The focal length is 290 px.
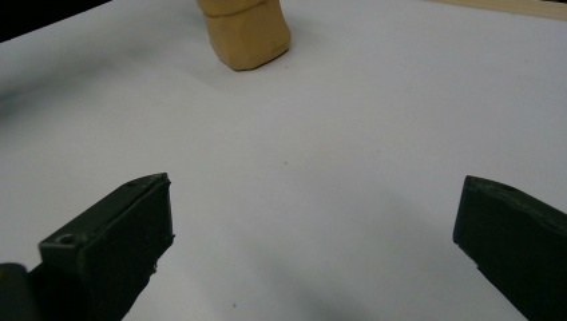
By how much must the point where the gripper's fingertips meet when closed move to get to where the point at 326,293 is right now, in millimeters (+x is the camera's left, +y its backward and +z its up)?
(-13, -35, -61)

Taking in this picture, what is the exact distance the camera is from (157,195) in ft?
0.270

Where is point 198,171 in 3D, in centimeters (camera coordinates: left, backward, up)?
(6.3, -21.8, -0.9)

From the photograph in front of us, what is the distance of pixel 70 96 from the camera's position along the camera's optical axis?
0.328m

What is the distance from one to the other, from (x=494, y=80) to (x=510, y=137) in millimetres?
63

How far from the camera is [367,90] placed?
0.805 feet

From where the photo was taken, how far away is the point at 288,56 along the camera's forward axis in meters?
0.304

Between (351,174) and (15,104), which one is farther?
(15,104)

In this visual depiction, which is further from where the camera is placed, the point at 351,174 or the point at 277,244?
the point at 351,174

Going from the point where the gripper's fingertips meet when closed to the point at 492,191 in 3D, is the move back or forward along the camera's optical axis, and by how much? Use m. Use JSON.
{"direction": "back", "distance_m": 0.041}

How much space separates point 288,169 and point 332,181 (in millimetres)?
33

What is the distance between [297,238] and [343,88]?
5.65 inches

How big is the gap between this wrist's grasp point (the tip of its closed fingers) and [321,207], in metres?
0.073

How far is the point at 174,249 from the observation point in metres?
0.179

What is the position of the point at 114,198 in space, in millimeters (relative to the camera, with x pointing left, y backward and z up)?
(44, -75, -10)

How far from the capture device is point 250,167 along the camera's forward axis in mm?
212

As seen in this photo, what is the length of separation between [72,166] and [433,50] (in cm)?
33.8

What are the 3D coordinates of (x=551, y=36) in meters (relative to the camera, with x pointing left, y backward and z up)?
(-0.232, -0.251, 0.107)

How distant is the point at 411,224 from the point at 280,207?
77 mm

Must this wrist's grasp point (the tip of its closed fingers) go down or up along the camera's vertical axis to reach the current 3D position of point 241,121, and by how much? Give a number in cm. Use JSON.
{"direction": "up", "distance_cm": 4.0}

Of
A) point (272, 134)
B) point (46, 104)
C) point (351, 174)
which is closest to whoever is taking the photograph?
point (351, 174)

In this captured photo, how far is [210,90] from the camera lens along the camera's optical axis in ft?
0.941

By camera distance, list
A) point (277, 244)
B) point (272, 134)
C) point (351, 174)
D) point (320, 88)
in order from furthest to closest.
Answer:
point (320, 88) > point (272, 134) > point (351, 174) > point (277, 244)

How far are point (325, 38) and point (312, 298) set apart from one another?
0.876ft

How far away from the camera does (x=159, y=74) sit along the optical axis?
12.84 inches

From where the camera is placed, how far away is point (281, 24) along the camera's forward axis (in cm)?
28.9

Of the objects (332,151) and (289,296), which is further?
(332,151)
